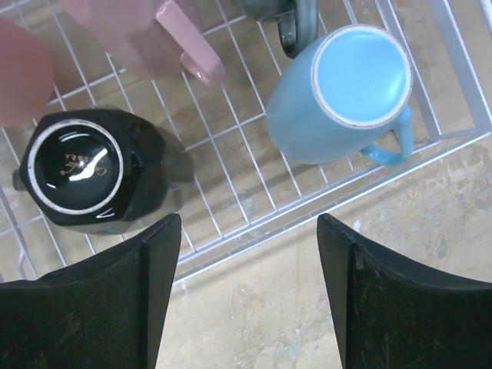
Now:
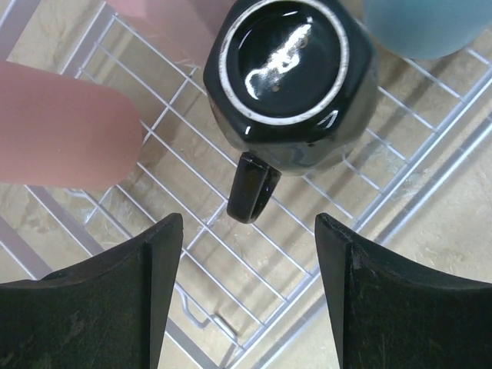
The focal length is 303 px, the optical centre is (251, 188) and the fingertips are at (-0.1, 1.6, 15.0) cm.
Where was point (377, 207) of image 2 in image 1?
[214, 246]
